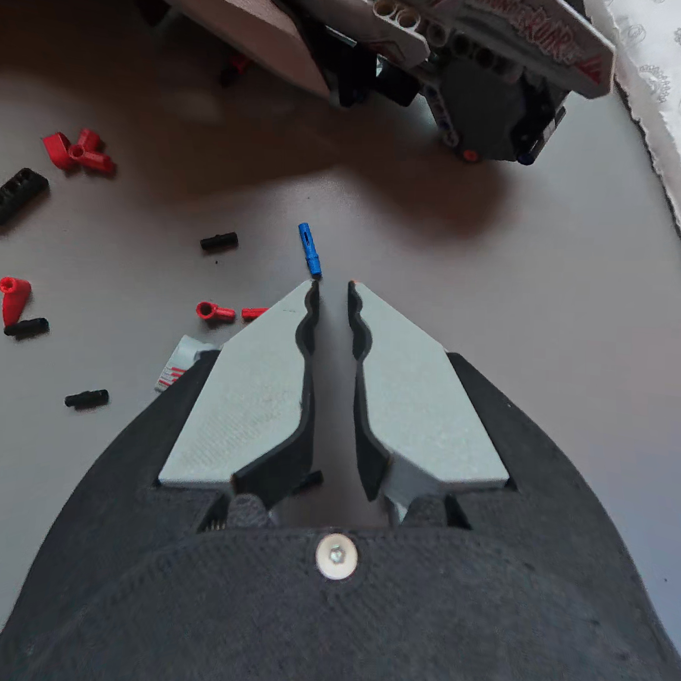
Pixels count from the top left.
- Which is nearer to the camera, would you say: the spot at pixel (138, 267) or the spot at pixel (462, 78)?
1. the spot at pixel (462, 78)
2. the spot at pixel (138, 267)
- 1.
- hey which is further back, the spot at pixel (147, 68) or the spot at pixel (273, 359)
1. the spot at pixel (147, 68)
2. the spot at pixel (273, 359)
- 1.
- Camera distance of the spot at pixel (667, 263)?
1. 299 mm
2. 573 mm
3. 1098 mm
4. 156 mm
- 4.
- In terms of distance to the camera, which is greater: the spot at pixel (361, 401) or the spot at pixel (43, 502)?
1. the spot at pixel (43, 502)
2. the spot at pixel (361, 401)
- 1.
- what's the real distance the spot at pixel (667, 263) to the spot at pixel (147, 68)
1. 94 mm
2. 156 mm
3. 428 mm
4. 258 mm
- 4.
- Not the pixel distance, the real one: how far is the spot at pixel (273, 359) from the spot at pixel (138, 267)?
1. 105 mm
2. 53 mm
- 1.
